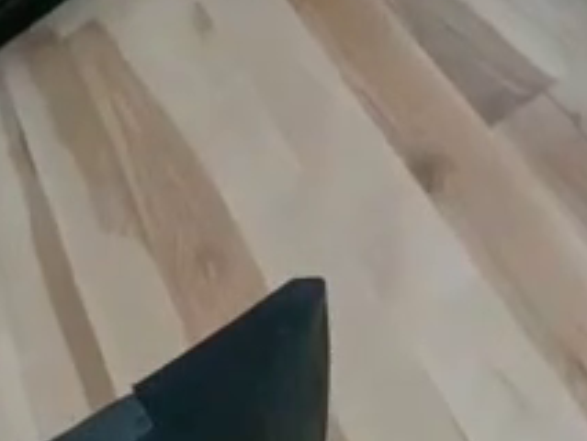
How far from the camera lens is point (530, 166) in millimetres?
406

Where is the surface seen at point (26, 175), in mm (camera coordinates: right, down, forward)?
(-156, -28, 563)

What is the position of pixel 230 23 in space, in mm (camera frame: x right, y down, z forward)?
(-36, -119, 546)

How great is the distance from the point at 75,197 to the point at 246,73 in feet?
0.393

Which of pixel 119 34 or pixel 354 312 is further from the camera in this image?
pixel 119 34

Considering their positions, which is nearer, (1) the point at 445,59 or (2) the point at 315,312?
(2) the point at 315,312

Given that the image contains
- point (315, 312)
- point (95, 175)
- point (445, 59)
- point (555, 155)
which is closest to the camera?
point (315, 312)

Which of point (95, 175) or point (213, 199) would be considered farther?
point (95, 175)

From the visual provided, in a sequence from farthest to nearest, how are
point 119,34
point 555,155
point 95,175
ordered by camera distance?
point 119,34
point 95,175
point 555,155

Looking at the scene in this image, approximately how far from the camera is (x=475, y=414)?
1.206 ft

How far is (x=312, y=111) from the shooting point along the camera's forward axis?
0.483 m

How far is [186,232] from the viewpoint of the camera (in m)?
0.485

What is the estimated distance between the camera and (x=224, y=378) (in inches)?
3.19

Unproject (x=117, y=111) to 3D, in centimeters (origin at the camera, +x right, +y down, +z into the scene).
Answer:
(-10.2, -6.6, 55.3)

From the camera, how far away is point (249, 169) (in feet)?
1.589

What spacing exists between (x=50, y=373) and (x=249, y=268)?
4.61 inches

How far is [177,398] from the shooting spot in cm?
7.8

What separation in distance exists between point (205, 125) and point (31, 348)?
0.148m

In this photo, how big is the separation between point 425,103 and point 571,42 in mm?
79

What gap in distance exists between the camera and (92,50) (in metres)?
0.591

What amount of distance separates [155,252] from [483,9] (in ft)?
0.705

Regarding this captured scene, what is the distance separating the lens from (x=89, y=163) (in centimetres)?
54.2

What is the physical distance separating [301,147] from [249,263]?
68mm
